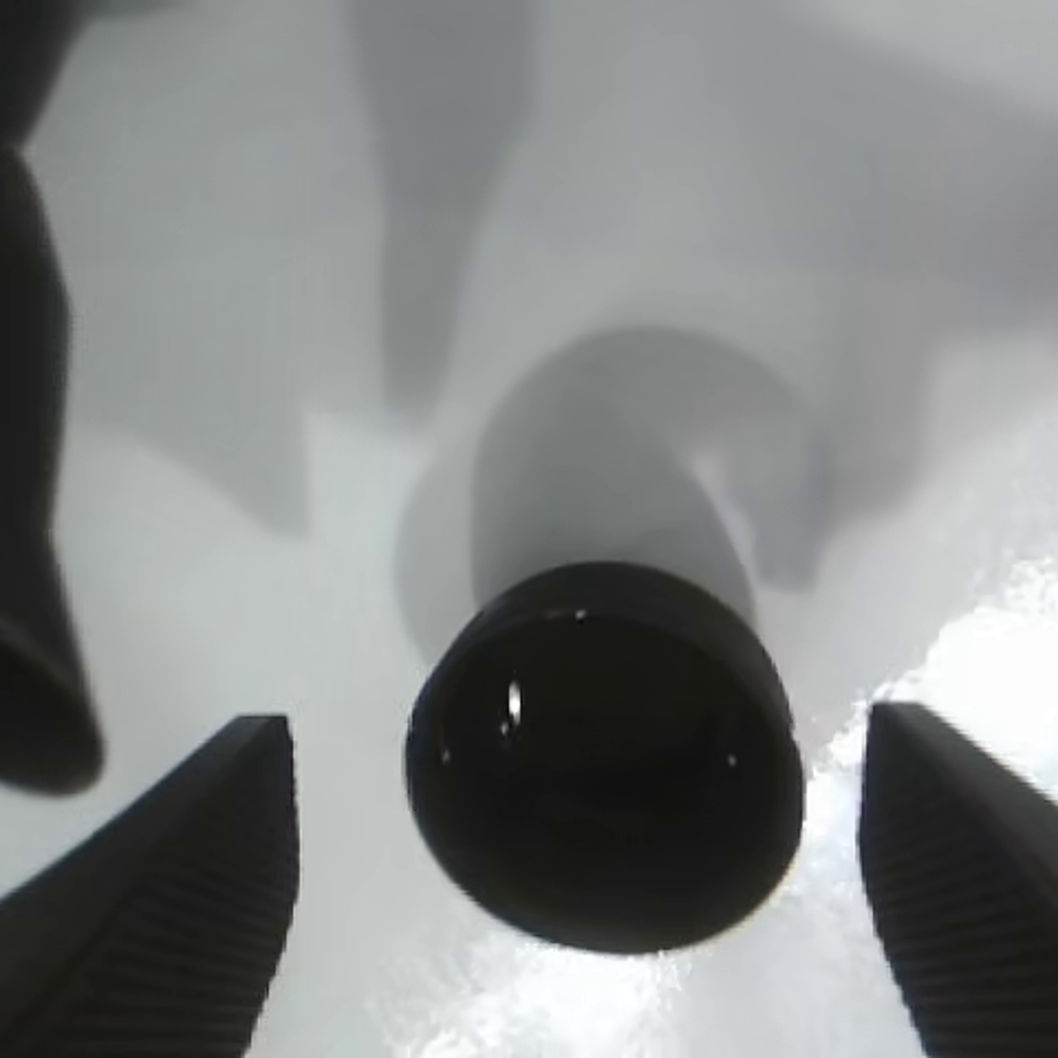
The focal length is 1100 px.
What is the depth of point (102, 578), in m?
0.19
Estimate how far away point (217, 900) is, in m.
0.10
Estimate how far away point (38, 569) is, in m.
0.10
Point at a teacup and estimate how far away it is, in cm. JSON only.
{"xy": [605, 783], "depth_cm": 17.3}
